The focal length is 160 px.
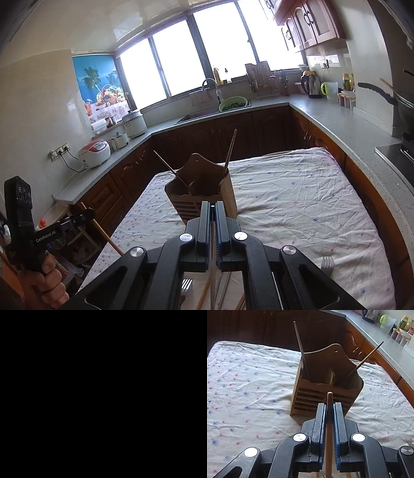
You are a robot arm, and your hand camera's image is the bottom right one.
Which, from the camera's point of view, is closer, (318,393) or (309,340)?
(318,393)

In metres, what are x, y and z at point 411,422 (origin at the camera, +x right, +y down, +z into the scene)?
(0.361, 0.119, 0.488)

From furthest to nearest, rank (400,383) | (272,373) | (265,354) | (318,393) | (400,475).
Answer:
(400,383)
(265,354)
(272,373)
(318,393)
(400,475)

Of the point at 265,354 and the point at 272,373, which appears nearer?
the point at 272,373

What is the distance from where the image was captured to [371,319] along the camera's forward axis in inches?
55.81

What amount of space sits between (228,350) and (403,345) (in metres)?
1.23

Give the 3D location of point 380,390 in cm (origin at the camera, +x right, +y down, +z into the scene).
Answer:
(28.0, -0.6, 59.3)

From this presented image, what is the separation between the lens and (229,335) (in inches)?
51.25

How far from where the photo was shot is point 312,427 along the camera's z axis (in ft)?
0.32

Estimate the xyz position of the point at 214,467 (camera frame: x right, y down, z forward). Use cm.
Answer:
(-18.4, 14.9, 24.0)

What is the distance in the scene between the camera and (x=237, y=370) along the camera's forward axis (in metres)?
0.45

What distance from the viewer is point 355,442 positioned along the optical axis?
0.08 metres

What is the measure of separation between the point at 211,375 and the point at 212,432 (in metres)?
0.19

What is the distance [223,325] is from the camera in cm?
122.0

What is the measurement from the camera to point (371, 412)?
48.2 cm

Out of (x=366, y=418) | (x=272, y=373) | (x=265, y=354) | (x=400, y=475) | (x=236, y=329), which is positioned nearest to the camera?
(x=400, y=475)

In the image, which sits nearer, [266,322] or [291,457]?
[291,457]

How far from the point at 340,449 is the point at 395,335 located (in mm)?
1380

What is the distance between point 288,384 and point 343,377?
0.573 feet

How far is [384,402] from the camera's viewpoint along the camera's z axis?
54.0 cm

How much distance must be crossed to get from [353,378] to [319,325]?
3.794 feet

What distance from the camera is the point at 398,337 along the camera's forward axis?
43.98 inches

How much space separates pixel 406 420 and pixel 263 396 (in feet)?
1.58
